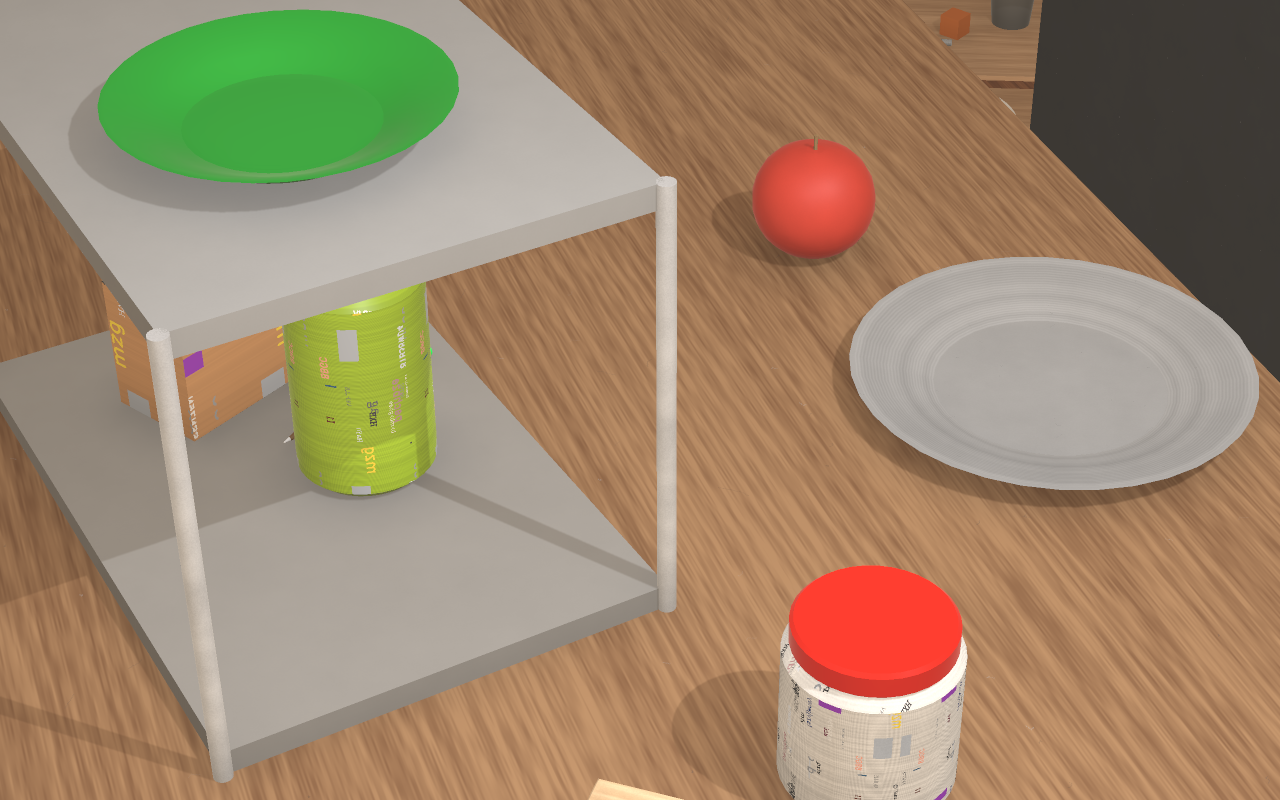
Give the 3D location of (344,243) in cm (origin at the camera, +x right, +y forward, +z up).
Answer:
(-13.5, 111.1, 7.1)

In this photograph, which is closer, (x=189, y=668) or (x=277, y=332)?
(x=189, y=668)

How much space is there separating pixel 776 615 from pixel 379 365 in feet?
0.825

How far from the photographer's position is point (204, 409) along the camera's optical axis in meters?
1.402

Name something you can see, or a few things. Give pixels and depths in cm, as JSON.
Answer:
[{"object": "jar", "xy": [363, 393], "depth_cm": 131.6}]

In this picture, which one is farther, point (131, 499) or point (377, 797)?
point (131, 499)

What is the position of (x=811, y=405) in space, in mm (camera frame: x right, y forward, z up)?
(103, 1456, -3)

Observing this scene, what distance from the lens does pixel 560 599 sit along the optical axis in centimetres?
129.1

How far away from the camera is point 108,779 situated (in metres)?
1.205

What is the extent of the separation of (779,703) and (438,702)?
18.6 centimetres

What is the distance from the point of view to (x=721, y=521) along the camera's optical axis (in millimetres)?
1367

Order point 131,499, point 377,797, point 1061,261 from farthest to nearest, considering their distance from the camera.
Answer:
point 1061,261, point 131,499, point 377,797

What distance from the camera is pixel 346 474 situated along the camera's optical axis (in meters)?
1.348

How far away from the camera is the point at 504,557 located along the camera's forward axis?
4.329ft

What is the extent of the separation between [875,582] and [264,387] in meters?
0.440

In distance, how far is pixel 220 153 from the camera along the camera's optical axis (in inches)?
46.06

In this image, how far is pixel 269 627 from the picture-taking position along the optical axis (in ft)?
4.181

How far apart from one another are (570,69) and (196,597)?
765 millimetres
